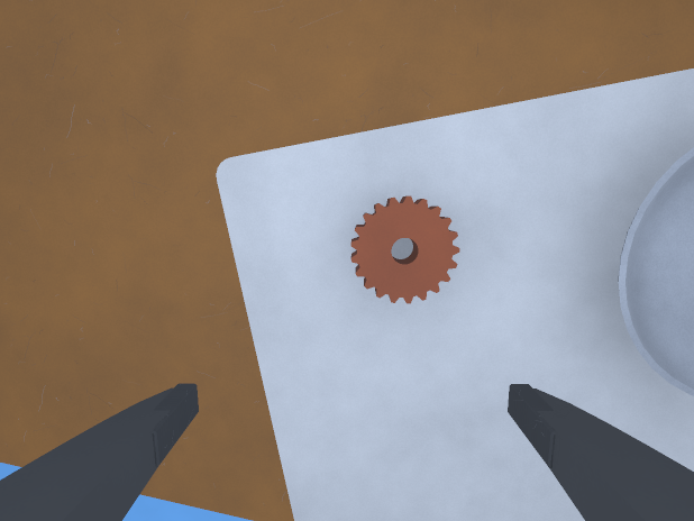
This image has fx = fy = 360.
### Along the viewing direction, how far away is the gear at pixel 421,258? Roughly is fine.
roughly 0.17 m

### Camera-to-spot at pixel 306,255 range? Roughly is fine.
roughly 0.19 m

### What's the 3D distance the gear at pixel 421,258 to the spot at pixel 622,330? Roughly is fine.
roughly 0.12 m

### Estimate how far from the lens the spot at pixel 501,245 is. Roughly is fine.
roughly 0.18 m

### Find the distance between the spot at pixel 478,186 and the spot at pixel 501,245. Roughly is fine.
roughly 0.03 m

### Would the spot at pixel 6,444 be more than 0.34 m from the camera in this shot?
no

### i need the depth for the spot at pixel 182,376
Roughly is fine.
roughly 0.20 m

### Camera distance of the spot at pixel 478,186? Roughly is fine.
roughly 0.18 m

